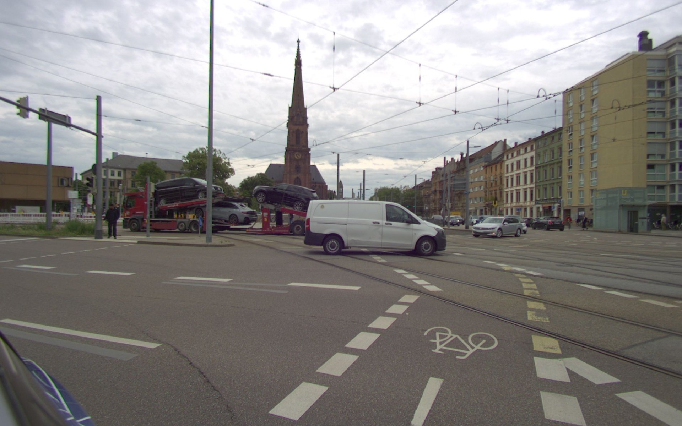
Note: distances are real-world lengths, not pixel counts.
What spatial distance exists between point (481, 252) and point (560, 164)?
6055 cm

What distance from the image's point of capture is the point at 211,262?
10473 mm

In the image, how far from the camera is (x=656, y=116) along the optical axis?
152 ft

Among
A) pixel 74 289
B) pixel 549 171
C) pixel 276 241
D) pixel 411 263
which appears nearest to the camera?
pixel 74 289

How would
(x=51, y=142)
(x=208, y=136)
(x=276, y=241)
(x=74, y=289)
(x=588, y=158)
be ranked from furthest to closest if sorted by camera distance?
1. (x=588, y=158)
2. (x=51, y=142)
3. (x=276, y=241)
4. (x=208, y=136)
5. (x=74, y=289)

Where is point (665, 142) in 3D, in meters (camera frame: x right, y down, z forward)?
(43.08, -8.78, 46.27)

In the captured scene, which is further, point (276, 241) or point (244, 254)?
point (276, 241)

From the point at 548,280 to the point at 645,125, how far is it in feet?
179

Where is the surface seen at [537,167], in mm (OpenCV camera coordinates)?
(39673, -8519, 69614)

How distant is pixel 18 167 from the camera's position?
46919mm

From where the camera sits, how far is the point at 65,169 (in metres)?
50.4

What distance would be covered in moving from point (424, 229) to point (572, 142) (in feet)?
198

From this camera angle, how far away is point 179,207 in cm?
2541

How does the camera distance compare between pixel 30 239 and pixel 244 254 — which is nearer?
pixel 244 254

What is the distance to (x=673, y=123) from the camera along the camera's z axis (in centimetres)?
4608

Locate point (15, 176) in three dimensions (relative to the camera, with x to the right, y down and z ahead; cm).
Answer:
(-4222, -457, 4669)

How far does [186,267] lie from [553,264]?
10301 mm

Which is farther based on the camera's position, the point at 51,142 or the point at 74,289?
the point at 51,142

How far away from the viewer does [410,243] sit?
11978 millimetres

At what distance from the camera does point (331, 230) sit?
469 inches

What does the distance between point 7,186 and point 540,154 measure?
8613 centimetres

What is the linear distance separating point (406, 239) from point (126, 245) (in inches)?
483

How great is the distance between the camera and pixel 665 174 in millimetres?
46269
